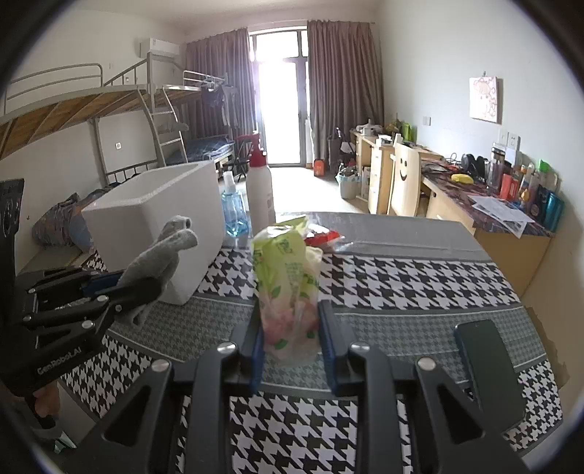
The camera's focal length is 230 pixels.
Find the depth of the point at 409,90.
1.80 m

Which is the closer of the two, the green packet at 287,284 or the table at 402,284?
the green packet

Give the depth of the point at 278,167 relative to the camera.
3.81 m

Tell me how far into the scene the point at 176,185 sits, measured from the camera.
0.25 m

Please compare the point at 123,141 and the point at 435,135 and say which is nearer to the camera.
the point at 435,135

